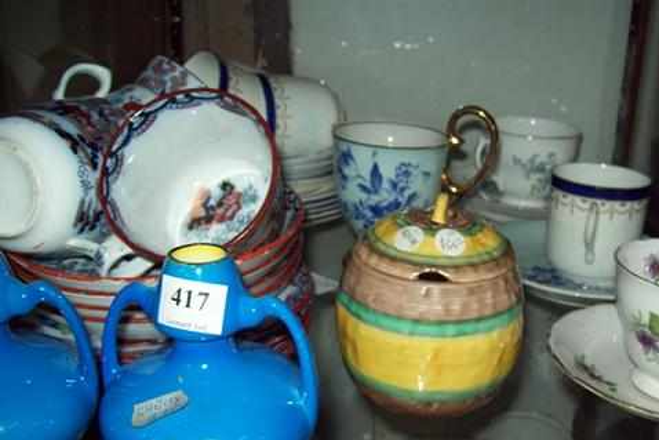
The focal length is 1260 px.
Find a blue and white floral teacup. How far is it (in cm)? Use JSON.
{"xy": [401, 166], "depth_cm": 73.5}
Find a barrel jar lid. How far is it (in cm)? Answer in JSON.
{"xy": [436, 239], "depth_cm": 60.7}
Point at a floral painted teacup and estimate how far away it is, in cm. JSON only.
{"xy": [189, 173], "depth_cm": 67.1}
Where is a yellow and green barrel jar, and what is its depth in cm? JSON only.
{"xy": [430, 312], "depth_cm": 59.5}
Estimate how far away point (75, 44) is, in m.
0.82
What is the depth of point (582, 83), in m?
0.87
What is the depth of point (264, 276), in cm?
64.9
